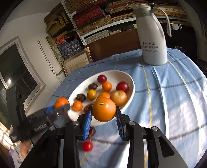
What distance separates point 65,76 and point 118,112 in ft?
5.388

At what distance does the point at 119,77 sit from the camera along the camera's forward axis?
0.311 m

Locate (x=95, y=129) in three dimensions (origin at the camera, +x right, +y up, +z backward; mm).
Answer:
(-25, -116, -204)

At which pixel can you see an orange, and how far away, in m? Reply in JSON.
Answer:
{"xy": [104, 109], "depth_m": 0.098}

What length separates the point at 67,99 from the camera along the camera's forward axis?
15.14 inches

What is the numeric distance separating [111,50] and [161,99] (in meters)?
1.060

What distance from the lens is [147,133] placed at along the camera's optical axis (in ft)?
0.201

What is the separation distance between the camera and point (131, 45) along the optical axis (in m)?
0.938

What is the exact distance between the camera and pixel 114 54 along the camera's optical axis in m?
1.088

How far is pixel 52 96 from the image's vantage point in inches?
19.06

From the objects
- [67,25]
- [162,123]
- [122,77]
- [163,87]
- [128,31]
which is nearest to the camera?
[162,123]

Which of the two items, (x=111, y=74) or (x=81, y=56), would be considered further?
(x=81, y=56)

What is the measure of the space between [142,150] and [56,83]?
155.8 centimetres

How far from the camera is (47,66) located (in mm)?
1131

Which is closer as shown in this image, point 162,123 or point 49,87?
point 162,123

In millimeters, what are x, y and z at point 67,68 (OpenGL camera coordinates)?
(-686, 368, -1364)

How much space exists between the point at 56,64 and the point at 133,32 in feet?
4.658

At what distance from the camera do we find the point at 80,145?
17.7cm
